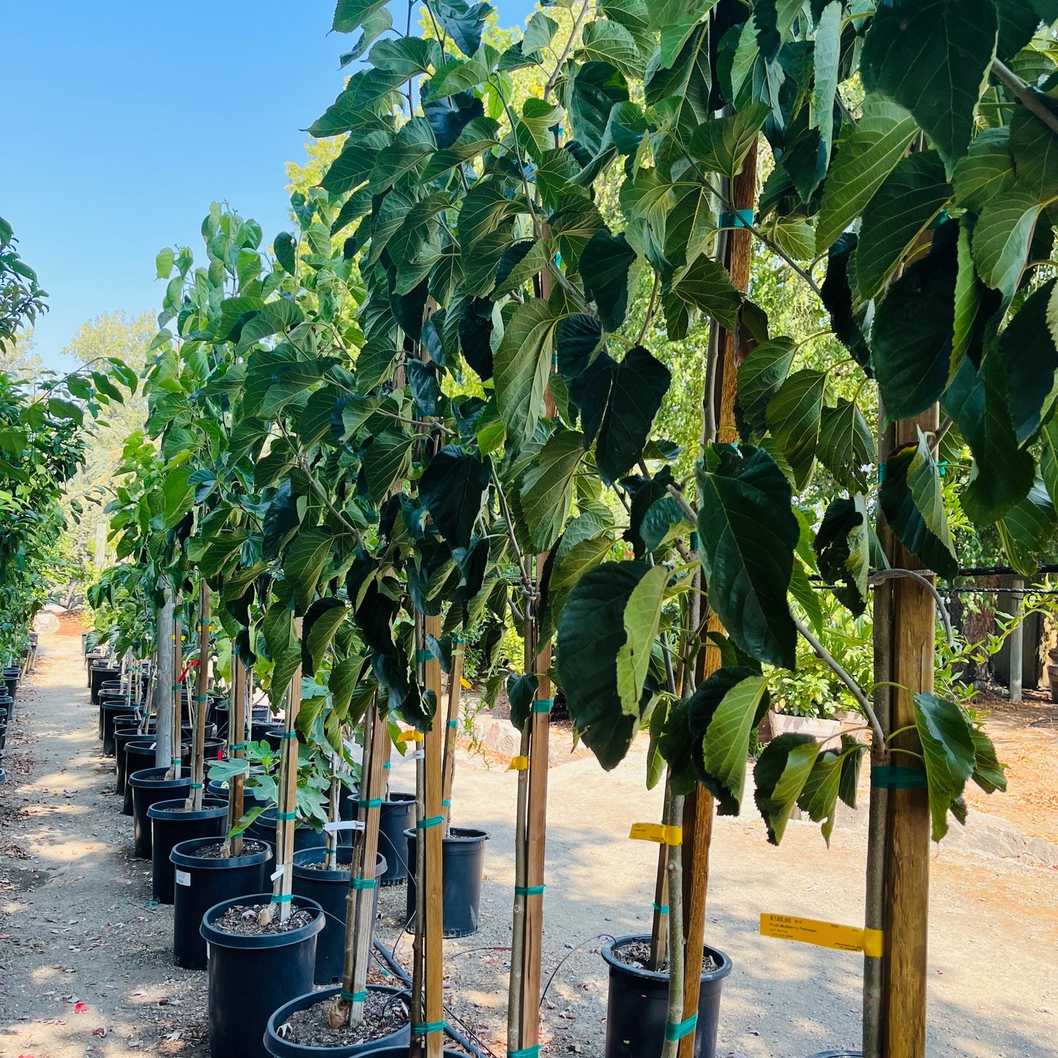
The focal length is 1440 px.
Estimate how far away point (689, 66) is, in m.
2.23
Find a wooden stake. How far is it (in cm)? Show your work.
Position in the image: (287, 798)
Endpoints: (280, 920), (297, 618)
Size in pixels = sqrt((297 - 280)^2 + (920 - 618)^2) = 302 px
Real size: about 87.0 cm
Depth = focal length * real size / size in pixels = 1440 * 87.0 / 302 = 414.8 cm
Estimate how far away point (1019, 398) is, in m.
1.82
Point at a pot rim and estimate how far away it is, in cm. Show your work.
Position in the image: (655, 974)
Endpoints: (600, 953), (731, 968)
Size in pixels = sqrt((731 - 600)^2 + (968 - 953)^2) = 132 px
Real size: about 34.4 cm
Depth = focal length * real size / size in pixels = 1440 * 34.4 / 132 = 375.3 cm
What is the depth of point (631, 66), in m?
2.49
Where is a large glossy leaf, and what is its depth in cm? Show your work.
Position in the image: (749, 548)
Endpoints: (732, 446), (768, 662)
Size in pixels = sqrt((768 - 732)^2 + (662 - 446)^2) = 219 px
Real size: about 30.3 cm
Depth = focal length * real size / size in pixels = 1440 * 30.3 / 219 = 199.2 cm
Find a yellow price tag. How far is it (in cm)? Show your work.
Position in the image: (823, 933)
Endpoints: (761, 922), (882, 945)
Size in pixels = sqrt((882 - 761)^2 + (945 - 922)^2) = 123 px
Real size: about 19.1 cm
Depth = focal length * real size / size in pixels = 1440 * 19.1 / 123 = 223.6 cm
